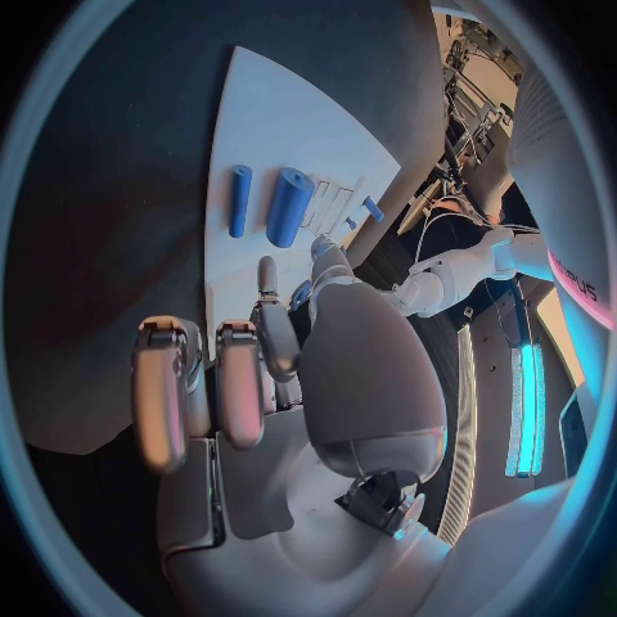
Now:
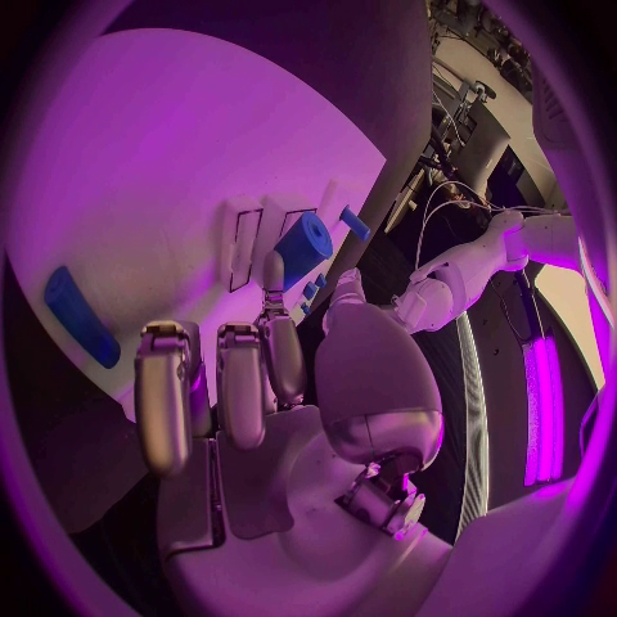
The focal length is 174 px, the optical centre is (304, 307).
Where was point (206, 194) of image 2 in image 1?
[304, 167]
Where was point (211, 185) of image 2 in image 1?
[307, 164]
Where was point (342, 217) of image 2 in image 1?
[364, 204]
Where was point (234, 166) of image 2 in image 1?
[319, 157]
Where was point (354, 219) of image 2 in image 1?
[373, 206]
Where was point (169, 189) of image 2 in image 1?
[291, 158]
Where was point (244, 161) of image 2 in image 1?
[323, 156]
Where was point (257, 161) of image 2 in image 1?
[328, 158]
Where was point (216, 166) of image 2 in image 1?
[312, 155]
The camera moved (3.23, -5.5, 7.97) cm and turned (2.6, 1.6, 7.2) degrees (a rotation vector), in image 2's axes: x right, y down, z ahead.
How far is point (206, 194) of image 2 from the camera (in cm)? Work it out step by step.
Match in image 1: (304, 167)
Lens distortion: too large to triangulate
Depth by eye ≈ 7.4 cm
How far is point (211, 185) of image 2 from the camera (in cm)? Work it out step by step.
Match in image 1: (307, 164)
Lens distortion: too large to triangulate
Depth by eye ≈ 7.3 cm
